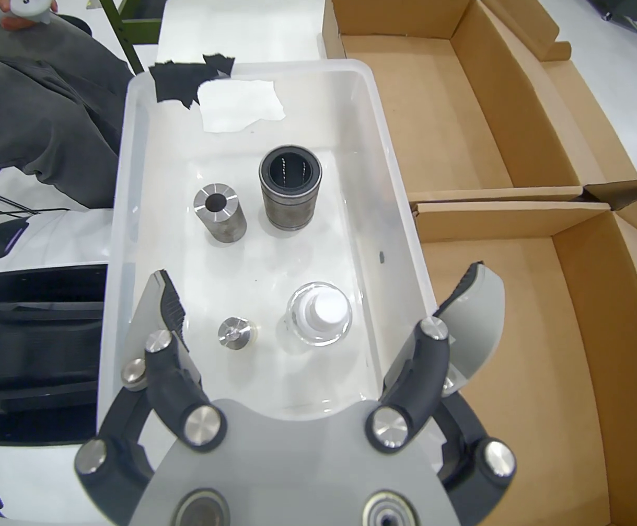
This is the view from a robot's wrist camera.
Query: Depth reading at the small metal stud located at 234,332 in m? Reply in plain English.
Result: The depth is 0.183 meters.
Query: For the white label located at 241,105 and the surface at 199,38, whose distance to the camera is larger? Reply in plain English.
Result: It would be the surface at 199,38.
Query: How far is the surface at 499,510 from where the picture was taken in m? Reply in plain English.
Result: 0.208 meters, roughly.
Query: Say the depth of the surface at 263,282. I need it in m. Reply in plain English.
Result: Around 0.245 meters.
